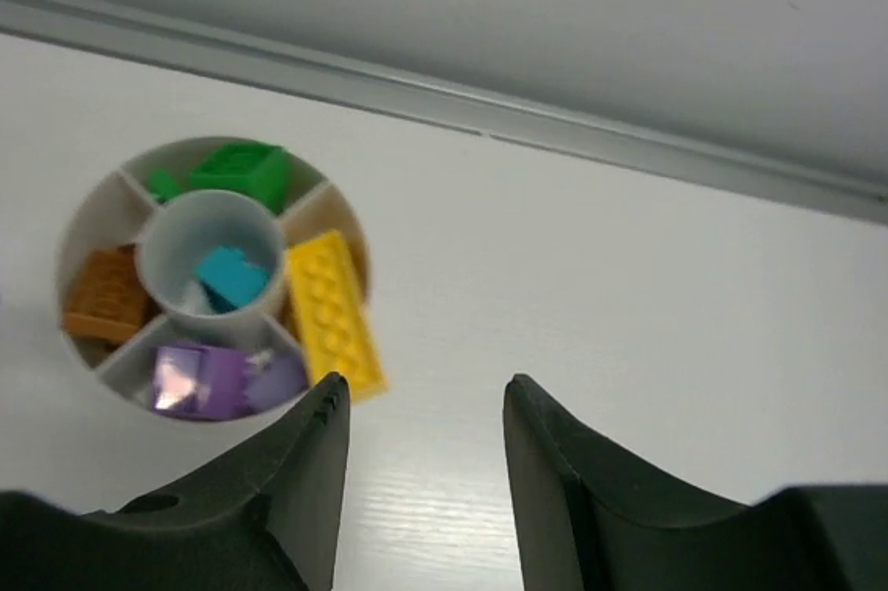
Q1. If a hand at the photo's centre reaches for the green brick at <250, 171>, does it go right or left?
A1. Left

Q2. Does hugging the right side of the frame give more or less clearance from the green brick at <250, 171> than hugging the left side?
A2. More

